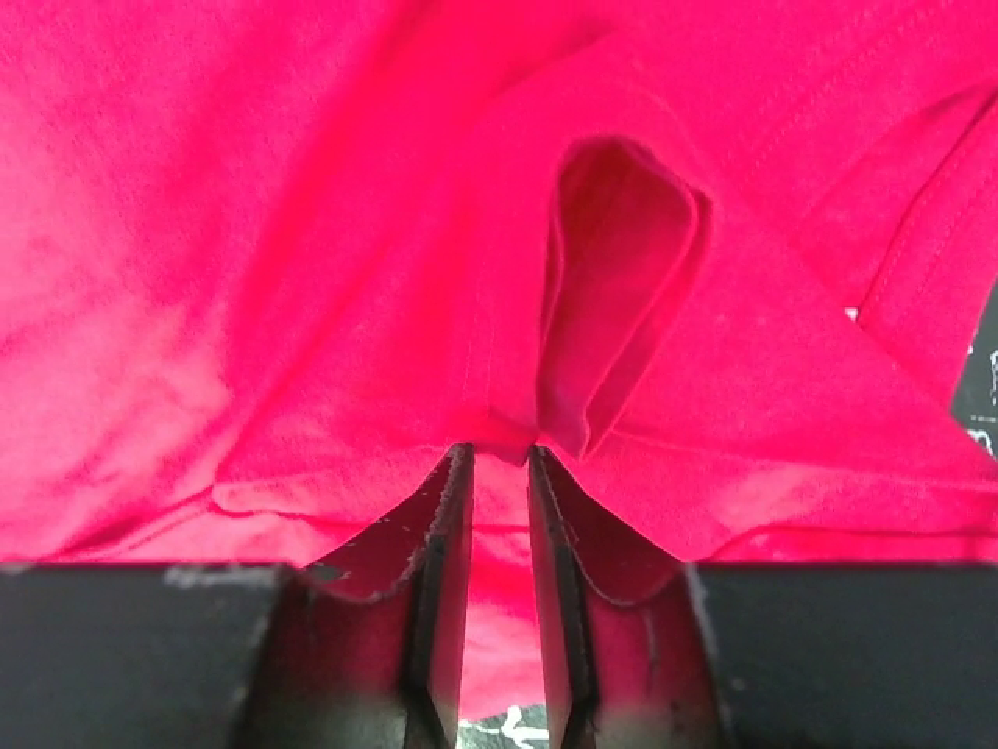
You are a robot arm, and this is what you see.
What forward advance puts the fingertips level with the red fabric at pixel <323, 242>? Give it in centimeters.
3.9 cm forward.
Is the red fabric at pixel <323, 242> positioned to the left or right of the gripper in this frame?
From what I can see, left.
